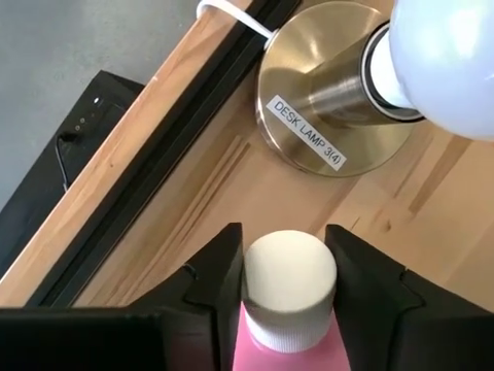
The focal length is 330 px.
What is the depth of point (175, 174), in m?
0.21
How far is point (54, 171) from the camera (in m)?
0.51
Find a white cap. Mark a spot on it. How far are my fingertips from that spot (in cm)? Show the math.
Where the fingertips would meet: at (286, 246), depth: about 11.0 cm
White cap: at (288, 258), depth: about 9.2 cm
Ahead = object depth - fingertip depth = 9.2 - 11.0 = -1.8 cm
Right of the fingertips: about -0.1 cm
Down from the fingertips: about 0.0 cm
Distance = sqrt(ahead^2 + right^2 + down^2) = sqrt((-1.8)^2 + (-0.1)^2 + 0.0^2) = 1.8 cm
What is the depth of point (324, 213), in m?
0.21
